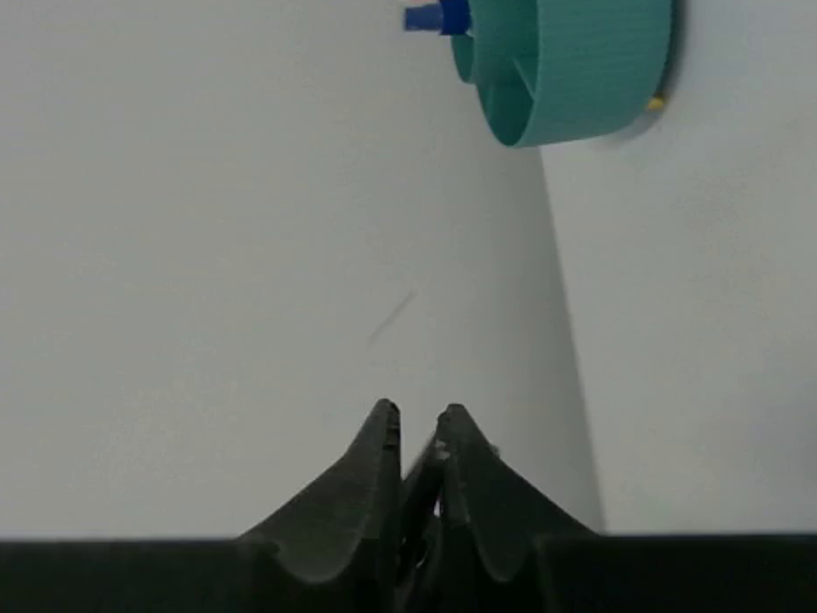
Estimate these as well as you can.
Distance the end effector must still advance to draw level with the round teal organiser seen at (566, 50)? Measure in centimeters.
About 27.5 cm.

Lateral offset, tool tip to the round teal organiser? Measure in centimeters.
Right 7.8 cm.

